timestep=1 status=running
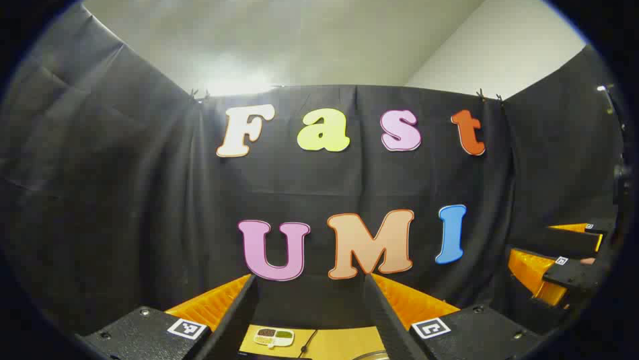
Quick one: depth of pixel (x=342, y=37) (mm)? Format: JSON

{"answer_mm": 1166}

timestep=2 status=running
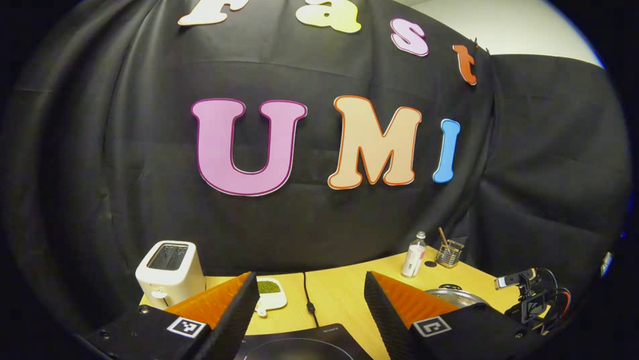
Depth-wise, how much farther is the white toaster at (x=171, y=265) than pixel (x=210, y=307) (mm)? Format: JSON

{"answer_mm": 257}

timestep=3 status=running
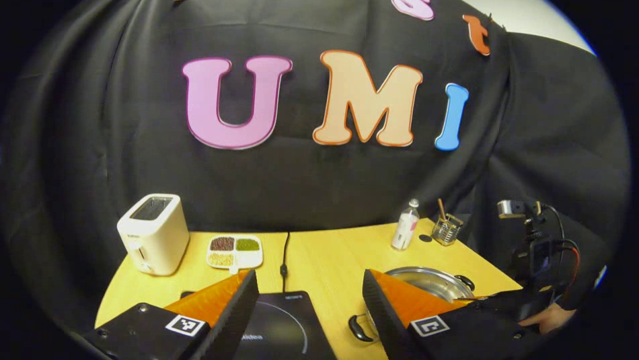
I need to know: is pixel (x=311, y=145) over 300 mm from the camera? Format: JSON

{"answer": true}

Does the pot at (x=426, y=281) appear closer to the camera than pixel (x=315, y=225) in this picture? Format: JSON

{"answer": true}

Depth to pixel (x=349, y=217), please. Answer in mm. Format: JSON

{"answer_mm": 729}

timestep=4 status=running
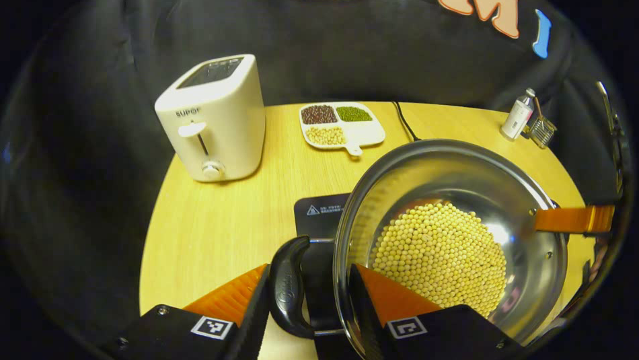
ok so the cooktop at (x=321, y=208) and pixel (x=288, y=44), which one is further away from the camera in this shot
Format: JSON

{"answer": "pixel (x=288, y=44)"}

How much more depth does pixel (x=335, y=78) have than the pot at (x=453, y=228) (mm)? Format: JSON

{"answer_mm": 240}

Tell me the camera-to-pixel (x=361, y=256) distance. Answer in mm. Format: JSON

{"answer_mm": 169}

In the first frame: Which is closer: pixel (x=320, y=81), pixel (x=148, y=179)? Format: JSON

{"answer": "pixel (x=148, y=179)"}

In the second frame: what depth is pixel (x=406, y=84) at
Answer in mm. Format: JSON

{"answer_mm": 629}

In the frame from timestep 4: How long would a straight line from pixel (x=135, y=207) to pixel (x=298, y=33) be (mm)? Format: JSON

{"answer_mm": 570}

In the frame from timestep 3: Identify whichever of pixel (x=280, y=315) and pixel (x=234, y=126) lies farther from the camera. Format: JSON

{"answer": "pixel (x=234, y=126)"}

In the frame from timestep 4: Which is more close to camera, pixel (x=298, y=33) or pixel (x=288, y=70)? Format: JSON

{"answer": "pixel (x=298, y=33)"}

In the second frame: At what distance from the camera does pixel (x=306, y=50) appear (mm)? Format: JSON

{"answer_mm": 515}

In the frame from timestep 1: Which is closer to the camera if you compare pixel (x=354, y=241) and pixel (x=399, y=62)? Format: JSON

{"answer": "pixel (x=354, y=241)"}

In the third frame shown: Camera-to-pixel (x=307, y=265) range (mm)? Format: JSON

{"answer_mm": 521}

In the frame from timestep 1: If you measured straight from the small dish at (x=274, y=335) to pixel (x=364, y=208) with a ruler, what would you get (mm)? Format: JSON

{"answer_mm": 711}

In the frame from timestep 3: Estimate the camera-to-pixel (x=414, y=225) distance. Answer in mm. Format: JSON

{"answer_mm": 585}

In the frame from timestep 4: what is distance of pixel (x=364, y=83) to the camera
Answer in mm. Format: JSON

{"answer_mm": 453}

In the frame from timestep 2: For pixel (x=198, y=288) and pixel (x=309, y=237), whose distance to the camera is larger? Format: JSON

{"answer": "pixel (x=309, y=237)"}

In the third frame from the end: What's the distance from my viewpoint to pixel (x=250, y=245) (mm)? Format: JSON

{"answer_mm": 584}

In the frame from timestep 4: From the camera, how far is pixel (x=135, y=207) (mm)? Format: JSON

{"answer_mm": 370}

